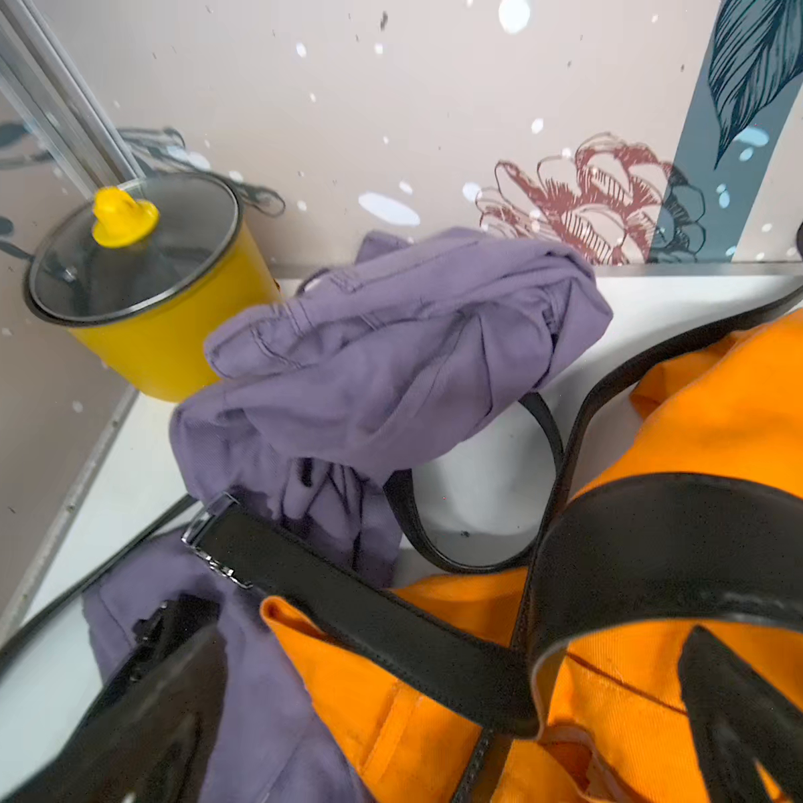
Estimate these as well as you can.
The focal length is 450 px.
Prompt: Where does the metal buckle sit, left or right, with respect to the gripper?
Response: Left

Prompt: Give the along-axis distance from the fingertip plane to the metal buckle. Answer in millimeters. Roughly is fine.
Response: About 175 millimetres

